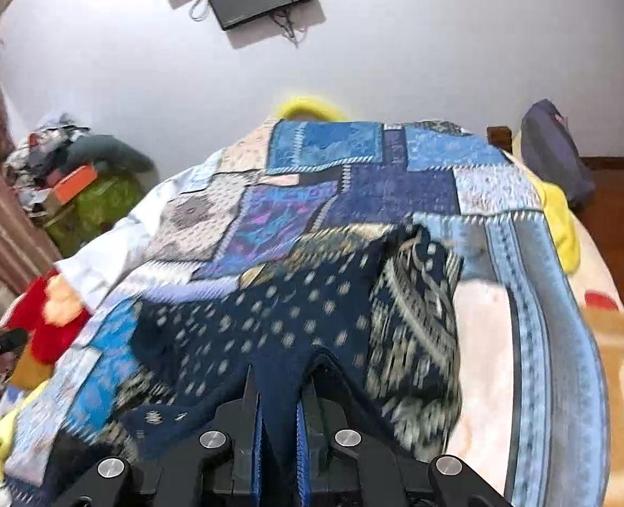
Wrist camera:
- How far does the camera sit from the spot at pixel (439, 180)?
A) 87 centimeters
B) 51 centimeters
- B
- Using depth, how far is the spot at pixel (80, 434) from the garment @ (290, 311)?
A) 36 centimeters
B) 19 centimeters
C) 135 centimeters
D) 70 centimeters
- A
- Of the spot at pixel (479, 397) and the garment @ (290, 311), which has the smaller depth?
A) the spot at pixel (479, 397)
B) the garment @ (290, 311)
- A
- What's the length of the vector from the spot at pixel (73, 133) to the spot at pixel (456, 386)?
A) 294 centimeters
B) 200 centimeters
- B
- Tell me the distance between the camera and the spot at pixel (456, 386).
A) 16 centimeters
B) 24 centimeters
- B
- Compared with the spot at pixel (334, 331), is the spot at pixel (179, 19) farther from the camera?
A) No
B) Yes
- B
